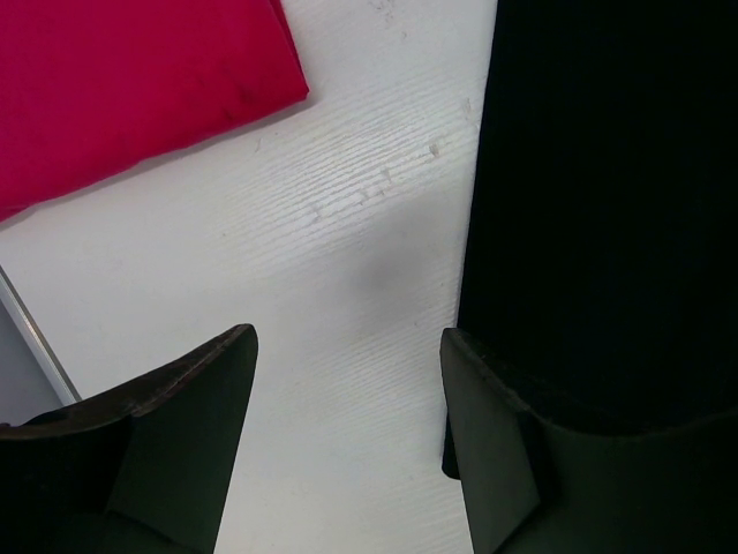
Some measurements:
What's the distance to the point at 562,291 from the camera position?
That's 0.261 metres.
between the point at 106,201 and the point at 167,52 which is further from camera
I'd go with the point at 106,201.
From the camera, how far is the point at 381,249?
Estimated at 0.267 metres.
Any idea how far the point at 398,76 is from the point at 167,52?
About 0.120 metres, straight-line.
Depth of the point at 398,76 from the viewer?
0.248 metres, roughly.
Distance, the point at 626,80 to the point at 370,488?
Just about 0.285 metres.
I want to know how far the point at 562,291 is from the point at 106,201.
Close to 0.279 metres.
